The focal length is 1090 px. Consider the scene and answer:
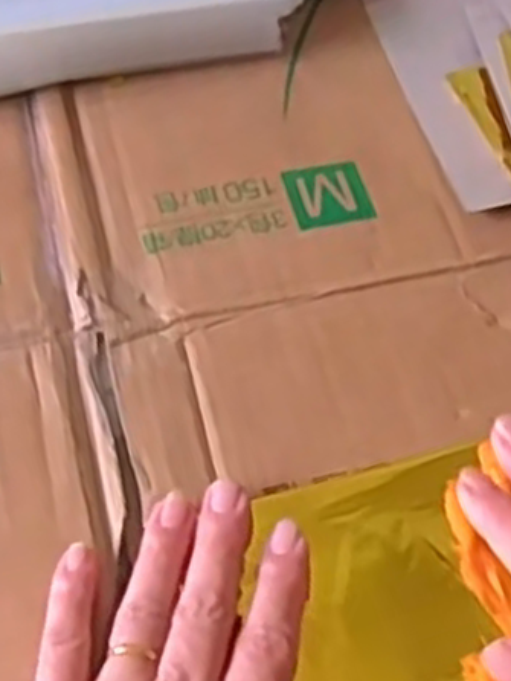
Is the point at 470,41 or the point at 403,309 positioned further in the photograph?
the point at 470,41

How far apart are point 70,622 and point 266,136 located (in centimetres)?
23.5

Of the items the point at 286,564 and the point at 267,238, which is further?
the point at 267,238

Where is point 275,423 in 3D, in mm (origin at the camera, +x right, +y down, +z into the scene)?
(7, 31, 406)

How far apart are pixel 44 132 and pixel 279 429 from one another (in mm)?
180

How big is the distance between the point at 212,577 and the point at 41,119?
0.772 feet

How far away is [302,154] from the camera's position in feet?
1.570

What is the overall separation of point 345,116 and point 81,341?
163 mm

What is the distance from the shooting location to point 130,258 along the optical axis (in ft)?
1.453

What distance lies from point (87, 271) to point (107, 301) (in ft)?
0.059

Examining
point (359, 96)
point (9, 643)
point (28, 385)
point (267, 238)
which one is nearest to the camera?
point (9, 643)

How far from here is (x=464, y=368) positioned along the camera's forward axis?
0.420m

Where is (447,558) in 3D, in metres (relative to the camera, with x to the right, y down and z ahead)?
(0.066, 0.075, 0.380)

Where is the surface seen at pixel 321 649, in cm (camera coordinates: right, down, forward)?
(2.1, 10.1, 35.9)

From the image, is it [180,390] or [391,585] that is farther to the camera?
[180,390]

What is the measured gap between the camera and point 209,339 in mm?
422

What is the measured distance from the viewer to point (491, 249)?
452 millimetres

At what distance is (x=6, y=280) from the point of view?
436 mm

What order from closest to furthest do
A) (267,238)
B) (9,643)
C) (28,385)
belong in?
1. (9,643)
2. (28,385)
3. (267,238)

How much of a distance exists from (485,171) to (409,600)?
0.193 meters

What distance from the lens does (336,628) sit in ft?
1.189

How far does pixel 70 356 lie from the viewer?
1.367 ft

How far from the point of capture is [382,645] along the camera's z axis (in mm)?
359
